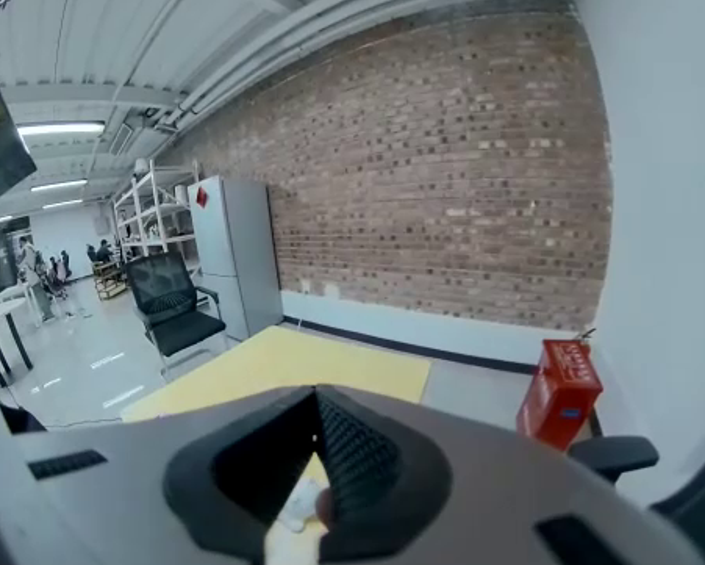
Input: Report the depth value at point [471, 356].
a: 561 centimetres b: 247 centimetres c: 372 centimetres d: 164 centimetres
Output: d
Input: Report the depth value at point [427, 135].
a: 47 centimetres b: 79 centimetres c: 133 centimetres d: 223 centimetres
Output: c
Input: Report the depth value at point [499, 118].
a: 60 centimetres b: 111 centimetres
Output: b
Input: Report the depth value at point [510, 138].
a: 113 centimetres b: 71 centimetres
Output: a
